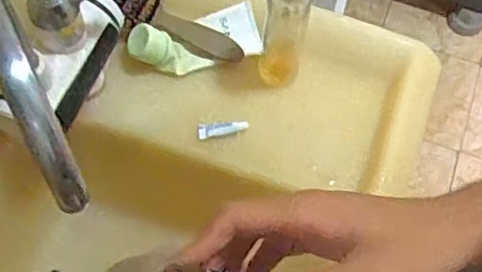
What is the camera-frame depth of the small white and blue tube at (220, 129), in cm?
65.4
